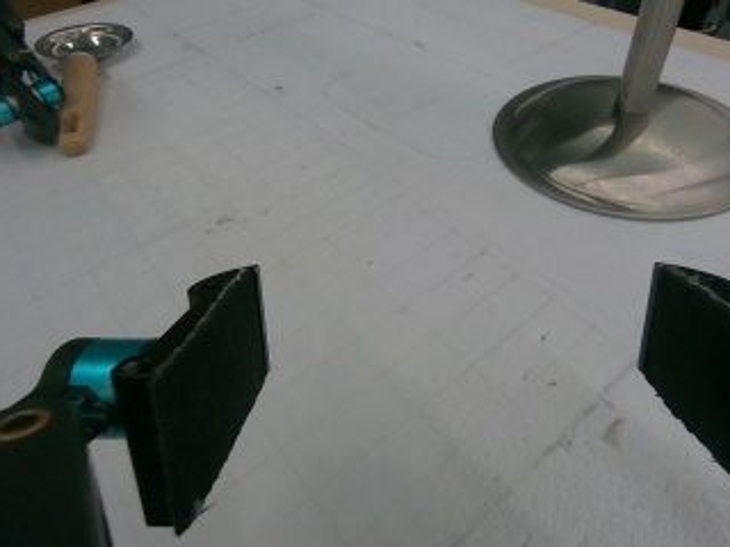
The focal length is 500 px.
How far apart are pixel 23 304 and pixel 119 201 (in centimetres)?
7.4

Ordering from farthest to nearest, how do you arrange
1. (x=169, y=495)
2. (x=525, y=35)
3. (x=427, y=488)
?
(x=525, y=35) > (x=427, y=488) > (x=169, y=495)

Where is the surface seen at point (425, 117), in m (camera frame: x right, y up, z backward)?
(0.038, 0.098, -0.308)

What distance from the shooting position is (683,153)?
0.244 metres

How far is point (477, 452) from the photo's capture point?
0.158 meters

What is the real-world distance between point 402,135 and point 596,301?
0.156m

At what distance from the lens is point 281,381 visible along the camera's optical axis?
0.186 meters

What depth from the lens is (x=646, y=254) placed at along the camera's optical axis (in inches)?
8.20

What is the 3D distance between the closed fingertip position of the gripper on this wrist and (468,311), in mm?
91

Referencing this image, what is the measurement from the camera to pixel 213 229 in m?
0.254

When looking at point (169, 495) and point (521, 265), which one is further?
point (521, 265)

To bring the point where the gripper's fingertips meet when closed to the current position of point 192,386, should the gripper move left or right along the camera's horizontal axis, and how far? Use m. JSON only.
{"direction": "left", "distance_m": 0.042}

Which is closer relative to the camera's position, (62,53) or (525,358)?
(525,358)

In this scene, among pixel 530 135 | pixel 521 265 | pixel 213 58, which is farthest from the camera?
pixel 213 58

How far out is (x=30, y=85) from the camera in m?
0.320

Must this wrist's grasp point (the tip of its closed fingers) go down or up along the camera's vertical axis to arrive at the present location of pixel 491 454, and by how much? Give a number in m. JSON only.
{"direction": "down", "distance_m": 0.052}

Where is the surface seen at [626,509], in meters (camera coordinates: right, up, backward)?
(0.077, -0.070, -0.140)

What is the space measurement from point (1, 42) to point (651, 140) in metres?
0.380

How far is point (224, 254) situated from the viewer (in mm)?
239

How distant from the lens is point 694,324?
0.275ft

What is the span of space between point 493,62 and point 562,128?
111mm

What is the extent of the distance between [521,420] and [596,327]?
52 millimetres

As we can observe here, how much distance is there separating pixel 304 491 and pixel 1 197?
0.846 feet

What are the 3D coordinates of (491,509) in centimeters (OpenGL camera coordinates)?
(3.8, -7.1, -14.6)

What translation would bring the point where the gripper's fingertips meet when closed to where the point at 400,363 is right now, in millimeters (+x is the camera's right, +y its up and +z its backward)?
(-4, -27, -74)

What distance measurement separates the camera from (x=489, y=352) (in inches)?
7.24
